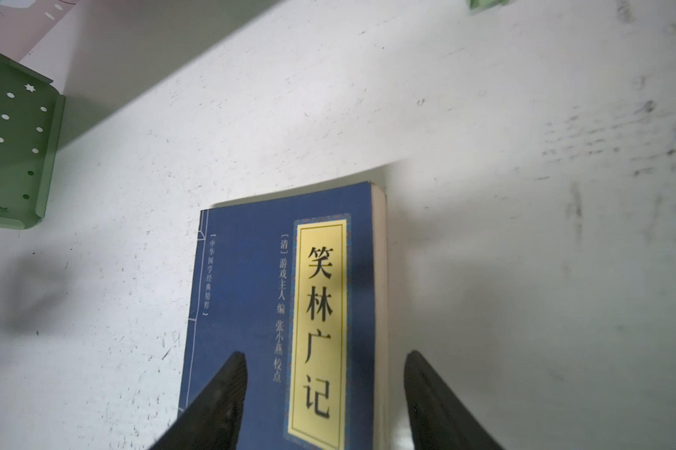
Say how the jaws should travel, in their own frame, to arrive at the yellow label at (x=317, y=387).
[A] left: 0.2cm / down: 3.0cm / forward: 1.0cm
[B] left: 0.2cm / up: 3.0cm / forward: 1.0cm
A
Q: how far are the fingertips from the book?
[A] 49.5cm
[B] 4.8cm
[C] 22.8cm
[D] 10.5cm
B
